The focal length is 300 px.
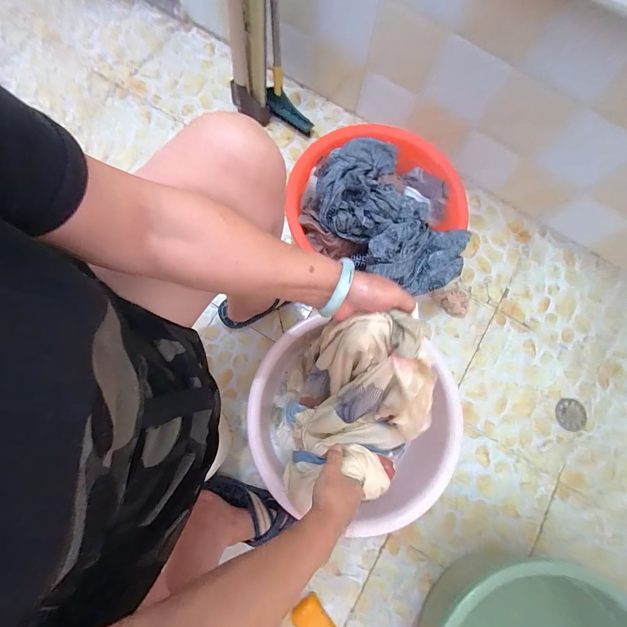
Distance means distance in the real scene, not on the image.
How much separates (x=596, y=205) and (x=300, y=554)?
36.70 inches

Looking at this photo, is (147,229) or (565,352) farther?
(565,352)

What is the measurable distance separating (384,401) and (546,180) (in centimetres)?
69.5

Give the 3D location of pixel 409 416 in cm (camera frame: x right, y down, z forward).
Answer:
(14.3, 15.4, 45.1)

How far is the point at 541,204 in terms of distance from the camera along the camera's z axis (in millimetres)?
764

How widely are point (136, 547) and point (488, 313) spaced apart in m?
0.809

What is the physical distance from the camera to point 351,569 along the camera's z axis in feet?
2.053

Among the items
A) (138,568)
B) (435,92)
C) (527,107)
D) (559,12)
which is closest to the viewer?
(138,568)

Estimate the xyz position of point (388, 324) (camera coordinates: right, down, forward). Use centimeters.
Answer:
(9.1, 1.4, 36.8)

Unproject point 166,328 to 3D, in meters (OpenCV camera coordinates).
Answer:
(-0.179, 0.018, 0.365)

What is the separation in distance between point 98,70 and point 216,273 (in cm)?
89.7

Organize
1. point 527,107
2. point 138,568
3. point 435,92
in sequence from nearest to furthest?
1. point 138,568
2. point 527,107
3. point 435,92

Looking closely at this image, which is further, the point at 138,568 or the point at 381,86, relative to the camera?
the point at 381,86

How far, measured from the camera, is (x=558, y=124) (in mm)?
617

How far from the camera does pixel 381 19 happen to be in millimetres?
605

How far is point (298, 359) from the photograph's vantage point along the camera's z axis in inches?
26.32

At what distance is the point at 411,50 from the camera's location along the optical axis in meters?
0.638

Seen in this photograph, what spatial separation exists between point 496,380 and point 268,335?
0.557 meters

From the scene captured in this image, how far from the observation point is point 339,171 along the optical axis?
598mm

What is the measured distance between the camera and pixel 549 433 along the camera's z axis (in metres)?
0.697

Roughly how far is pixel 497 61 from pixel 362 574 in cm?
105.6

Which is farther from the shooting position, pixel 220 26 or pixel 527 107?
pixel 220 26

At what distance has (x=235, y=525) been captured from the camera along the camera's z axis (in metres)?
0.553
